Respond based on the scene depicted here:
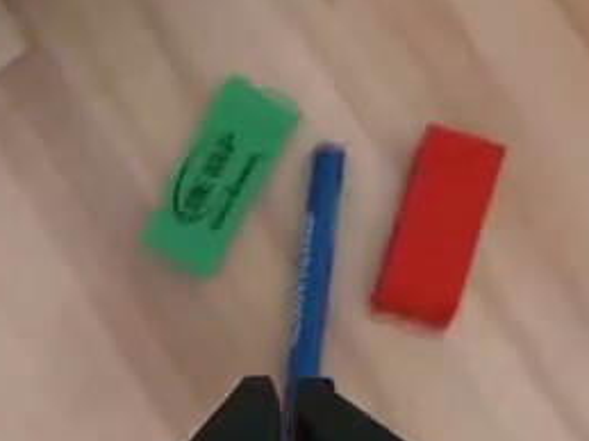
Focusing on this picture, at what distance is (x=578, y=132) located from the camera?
198 millimetres

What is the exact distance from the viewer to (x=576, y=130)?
198 mm

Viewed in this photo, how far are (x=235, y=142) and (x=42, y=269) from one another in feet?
0.20

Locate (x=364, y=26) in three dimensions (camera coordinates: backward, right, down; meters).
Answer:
(-0.195, 0.017, -0.049)

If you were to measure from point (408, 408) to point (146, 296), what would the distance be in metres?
0.07

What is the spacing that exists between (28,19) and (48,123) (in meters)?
0.03

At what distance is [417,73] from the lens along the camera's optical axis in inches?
7.71

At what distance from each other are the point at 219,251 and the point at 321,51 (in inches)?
2.27

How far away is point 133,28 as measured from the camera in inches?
7.50

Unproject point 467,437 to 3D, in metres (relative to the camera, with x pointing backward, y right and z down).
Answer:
(-0.191, 0.044, 0.056)

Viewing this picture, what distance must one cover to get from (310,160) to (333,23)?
0.04 m

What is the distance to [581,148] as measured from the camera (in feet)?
0.65

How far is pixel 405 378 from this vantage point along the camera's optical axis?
0.626ft

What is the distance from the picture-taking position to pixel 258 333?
0.618 feet

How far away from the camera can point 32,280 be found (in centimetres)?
18.4

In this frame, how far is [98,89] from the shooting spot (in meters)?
0.19

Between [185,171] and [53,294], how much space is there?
1.83 inches

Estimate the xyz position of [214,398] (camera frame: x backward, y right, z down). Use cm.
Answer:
(-18.6, -2.1, 4.6)
